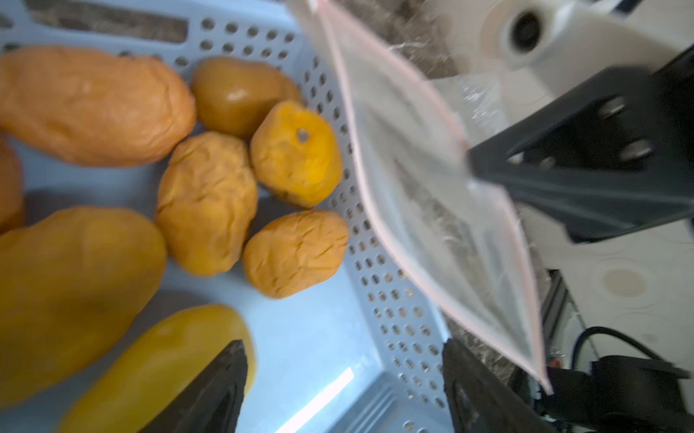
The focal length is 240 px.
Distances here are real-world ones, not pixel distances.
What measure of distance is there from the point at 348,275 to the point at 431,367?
97 millimetres

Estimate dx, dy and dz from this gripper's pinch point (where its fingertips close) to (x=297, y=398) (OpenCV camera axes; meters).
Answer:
(-0.036, 0.082, 0.093)

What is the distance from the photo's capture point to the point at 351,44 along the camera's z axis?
0.106 metres

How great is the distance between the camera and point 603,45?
128mm

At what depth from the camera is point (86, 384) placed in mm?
131

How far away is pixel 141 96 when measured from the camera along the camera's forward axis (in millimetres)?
132

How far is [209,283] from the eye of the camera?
17.4 cm

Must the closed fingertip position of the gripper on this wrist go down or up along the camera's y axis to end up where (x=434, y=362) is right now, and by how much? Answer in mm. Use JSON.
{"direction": "down", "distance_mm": 54}

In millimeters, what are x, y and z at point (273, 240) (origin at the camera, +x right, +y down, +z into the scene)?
(-47, 15, 159)

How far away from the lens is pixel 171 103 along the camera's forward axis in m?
0.142

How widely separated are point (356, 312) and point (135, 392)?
0.539 feet

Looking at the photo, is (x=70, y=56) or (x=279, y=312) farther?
(x=279, y=312)

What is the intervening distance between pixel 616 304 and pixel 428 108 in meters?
0.704

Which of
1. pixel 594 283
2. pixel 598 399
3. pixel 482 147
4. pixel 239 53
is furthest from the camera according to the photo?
pixel 594 283

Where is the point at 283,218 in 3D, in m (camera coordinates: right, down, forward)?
(-0.043, 0.002, 0.172)

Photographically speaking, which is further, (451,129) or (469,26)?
(469,26)

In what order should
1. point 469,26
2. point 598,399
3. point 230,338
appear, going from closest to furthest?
point 230,338 → point 598,399 → point 469,26

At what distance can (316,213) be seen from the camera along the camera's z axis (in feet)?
0.607

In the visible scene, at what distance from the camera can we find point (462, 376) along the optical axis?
3.15 inches

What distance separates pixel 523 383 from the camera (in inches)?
14.06

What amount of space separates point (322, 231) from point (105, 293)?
0.378 ft

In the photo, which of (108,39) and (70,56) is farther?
(108,39)

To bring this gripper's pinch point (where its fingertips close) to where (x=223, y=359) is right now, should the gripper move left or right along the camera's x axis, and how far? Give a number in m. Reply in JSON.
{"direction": "left", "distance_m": 0.040}

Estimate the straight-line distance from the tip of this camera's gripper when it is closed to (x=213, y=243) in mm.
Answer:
98

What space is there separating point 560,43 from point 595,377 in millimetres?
388

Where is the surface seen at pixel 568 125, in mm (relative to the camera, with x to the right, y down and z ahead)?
(114, -43, 124)

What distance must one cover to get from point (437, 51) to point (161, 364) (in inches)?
25.62
